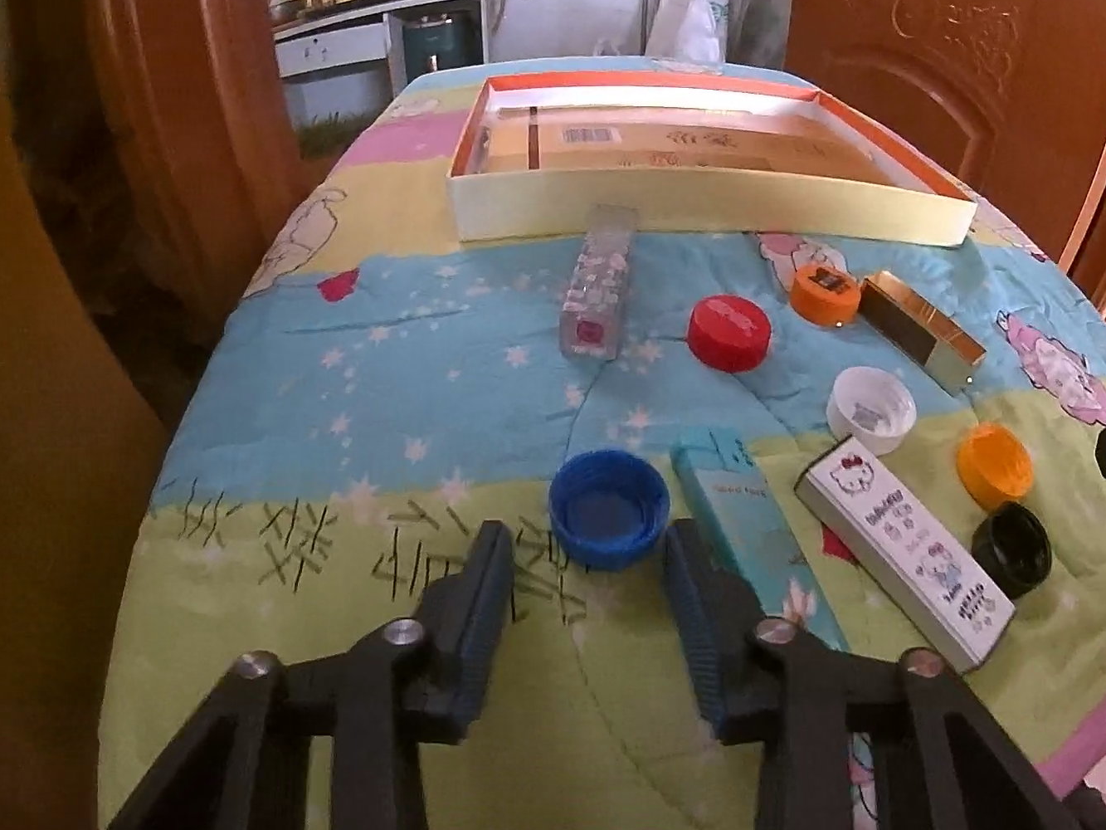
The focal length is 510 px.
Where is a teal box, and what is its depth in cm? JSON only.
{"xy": [750, 535], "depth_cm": 12.0}
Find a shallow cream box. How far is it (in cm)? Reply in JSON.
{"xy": [703, 207], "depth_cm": 22.7}
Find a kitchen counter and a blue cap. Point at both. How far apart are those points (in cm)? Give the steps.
Kitchen counter: pixel (380, 5), depth ≈ 113.6 cm
Blue cap: pixel (609, 506), depth ≈ 13.3 cm
Gap in the image plane ≈ 143.9 cm
Depth gap = 113.6 - 13.3 = 100.3 cm
Distance = √(gap in the image plane² + depth gap²) = √(143.9² + 100.3²) = 175.4 cm
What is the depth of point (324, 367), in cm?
16.9
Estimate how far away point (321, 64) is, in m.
1.253
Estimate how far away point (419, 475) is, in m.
0.141
